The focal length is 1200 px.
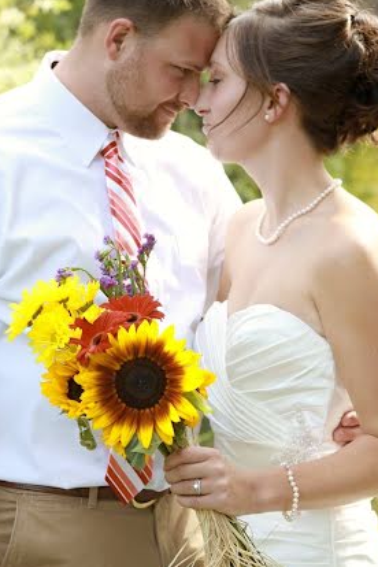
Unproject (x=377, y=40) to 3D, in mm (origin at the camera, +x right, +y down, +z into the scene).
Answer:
(472, -609, 3019)

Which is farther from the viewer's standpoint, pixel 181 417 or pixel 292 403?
pixel 292 403

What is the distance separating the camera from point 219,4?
10.3ft

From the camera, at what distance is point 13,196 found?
9.47 ft

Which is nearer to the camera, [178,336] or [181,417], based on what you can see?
[181,417]

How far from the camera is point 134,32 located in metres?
3.10

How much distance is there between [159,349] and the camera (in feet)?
7.78

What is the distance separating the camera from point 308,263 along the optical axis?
114 inches

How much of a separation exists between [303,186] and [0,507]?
1.11m

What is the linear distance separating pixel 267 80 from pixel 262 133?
139 millimetres

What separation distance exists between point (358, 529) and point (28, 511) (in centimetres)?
84

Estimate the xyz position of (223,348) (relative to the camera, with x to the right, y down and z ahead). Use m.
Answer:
(0.09, 0.16, 3.03)

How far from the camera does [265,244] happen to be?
10.3 ft

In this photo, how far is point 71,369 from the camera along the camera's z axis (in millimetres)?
2419

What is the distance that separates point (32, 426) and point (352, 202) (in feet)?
3.21

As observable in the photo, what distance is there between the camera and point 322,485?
2815 millimetres

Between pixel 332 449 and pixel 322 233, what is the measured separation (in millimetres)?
544

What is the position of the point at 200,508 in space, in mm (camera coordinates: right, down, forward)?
(26, 500, 2655)

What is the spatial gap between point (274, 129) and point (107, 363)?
0.97 m

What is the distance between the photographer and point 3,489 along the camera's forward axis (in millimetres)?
2912
